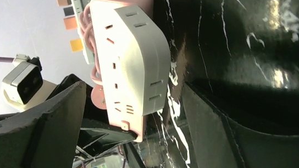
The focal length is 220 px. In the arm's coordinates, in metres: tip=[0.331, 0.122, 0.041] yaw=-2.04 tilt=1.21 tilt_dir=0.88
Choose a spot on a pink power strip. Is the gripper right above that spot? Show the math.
Pink power strip: pixel (134, 61)
Spot straight below the gripper: (133, 86)
Error right in the picture ≈ -0.001 m
Error up in the picture ≈ 0.021 m
Picture right, in the arm's axes = (cos(yaw), sin(yaw)) = (cos(-2.04), sin(-2.04)) = (-0.452, -0.892)
Picture up, in the arm's axes = (-sin(yaw), cos(yaw)) = (0.892, -0.452)
Move = error right × picture right + error up × picture up = -0.001 × (-0.452, -0.892) + 0.021 × (0.892, -0.452) = (0.019, -0.009) m
New position = tip + move = (0.331, 0.122) + (0.019, -0.009) = (0.350, 0.113) m
Distance to move = √(0.019² + (-0.009)²) = 0.021 m
Lined up (within 0.02 m)? 0.021 ≥ 0.02, so no
